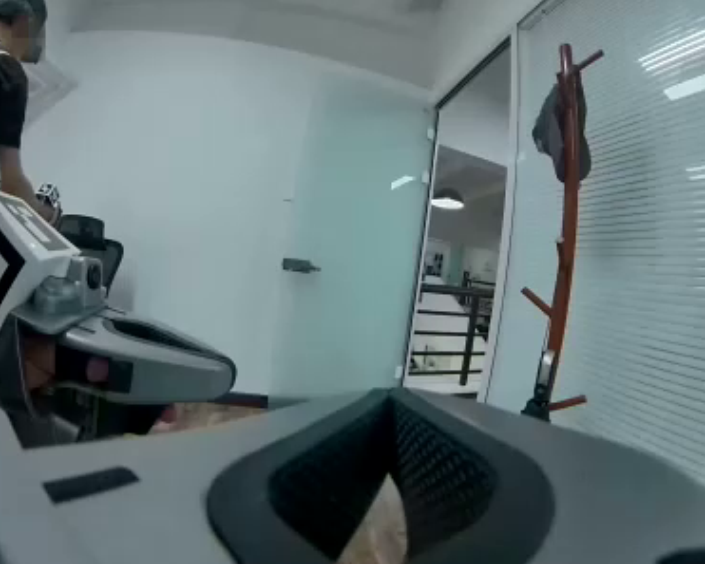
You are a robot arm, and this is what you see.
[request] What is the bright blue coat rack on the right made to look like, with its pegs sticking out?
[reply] The coat rack is reddish-brown, not blue.
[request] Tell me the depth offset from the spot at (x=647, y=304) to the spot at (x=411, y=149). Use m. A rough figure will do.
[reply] The spot at (x=411, y=149) is farther by 1.3 metres.
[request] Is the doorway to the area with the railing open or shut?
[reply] Open
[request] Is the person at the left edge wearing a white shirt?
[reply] No, it's black.
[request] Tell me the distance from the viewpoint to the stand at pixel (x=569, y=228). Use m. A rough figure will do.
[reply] 0.5 metres from the camera.
